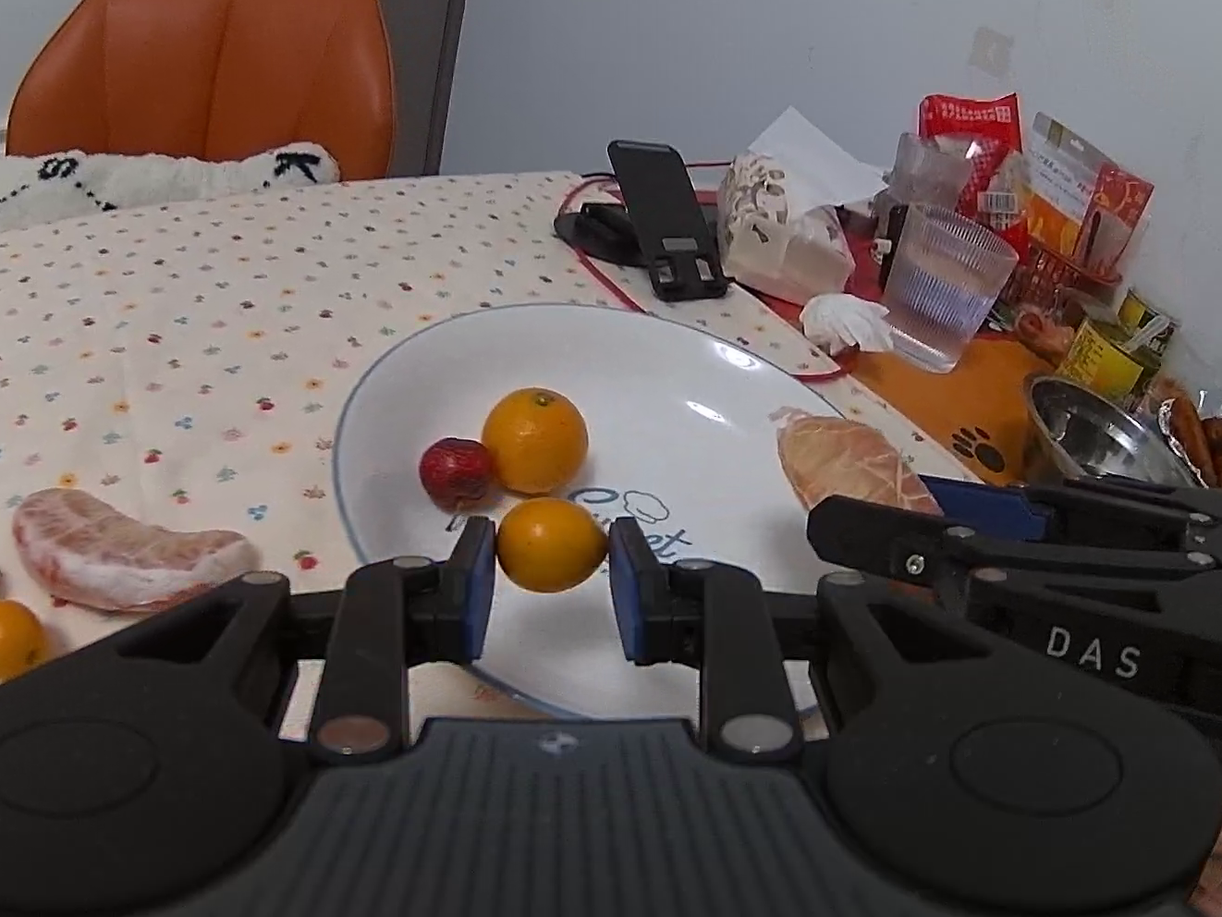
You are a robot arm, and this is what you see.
Q1. In a camera coordinate system whose z axis points into the scene, would the small orange at pixel (550, 544) sit at a lower z than the red fruit at pixel (455, 471)?
A1. Yes.

Q2. If you set aside whichever of the small orange at pixel (550, 544) and the red fruit at pixel (455, 471) is farther from the camera, is the small orange at pixel (550, 544) what remains?
A2. Yes.

